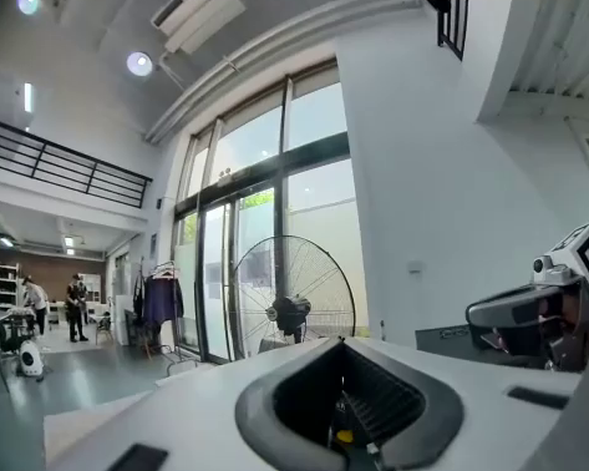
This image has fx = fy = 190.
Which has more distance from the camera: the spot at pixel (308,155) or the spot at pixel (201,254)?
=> the spot at pixel (201,254)
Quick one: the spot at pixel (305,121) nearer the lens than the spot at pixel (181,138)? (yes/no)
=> yes
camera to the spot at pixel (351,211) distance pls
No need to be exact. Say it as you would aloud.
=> one hundred eighty centimetres
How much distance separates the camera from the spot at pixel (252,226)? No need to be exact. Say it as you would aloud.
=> two hundred forty-nine centimetres
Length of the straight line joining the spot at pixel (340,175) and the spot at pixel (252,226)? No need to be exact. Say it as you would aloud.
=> one hundred twenty-eight centimetres
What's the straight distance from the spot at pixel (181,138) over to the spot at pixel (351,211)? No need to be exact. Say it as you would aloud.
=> four hundred twenty-nine centimetres
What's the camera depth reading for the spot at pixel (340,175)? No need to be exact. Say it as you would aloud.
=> one hundred ninety-five centimetres
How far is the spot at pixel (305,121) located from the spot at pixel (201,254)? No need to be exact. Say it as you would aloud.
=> two hundred fifty-two centimetres
